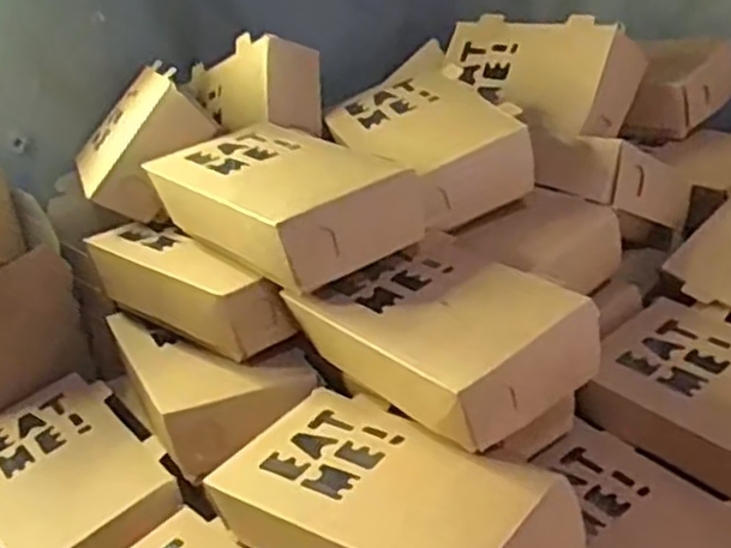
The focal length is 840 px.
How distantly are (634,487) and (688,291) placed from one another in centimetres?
13.3

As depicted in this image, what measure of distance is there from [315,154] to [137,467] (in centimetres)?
20.6

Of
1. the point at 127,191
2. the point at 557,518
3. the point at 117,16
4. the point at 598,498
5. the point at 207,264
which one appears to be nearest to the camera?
the point at 557,518

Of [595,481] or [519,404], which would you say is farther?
[595,481]

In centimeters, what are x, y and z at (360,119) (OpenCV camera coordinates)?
(-0.3, -10.5, 56.8)

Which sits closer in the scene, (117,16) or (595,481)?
(595,481)

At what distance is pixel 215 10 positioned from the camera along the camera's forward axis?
766 millimetres

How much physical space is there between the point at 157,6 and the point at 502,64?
0.978 feet

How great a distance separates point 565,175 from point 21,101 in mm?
414

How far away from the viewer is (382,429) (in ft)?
1.380

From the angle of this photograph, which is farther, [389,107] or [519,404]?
[389,107]

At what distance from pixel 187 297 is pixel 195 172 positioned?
0.252ft

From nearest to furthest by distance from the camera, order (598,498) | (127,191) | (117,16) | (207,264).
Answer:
(598,498) < (207,264) < (127,191) < (117,16)

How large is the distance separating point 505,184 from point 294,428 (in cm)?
19.5

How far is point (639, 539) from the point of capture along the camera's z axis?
1.356 ft

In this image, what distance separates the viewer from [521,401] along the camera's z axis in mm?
386

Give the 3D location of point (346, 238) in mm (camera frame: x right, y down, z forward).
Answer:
(-10, -18, 431)

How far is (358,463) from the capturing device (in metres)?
0.398

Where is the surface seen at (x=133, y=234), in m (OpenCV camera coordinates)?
(-0.149, -0.026, 0.542)

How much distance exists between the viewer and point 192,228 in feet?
1.669

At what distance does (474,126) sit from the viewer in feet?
1.653

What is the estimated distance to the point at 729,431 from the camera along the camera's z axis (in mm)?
418

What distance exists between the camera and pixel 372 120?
56.5 cm
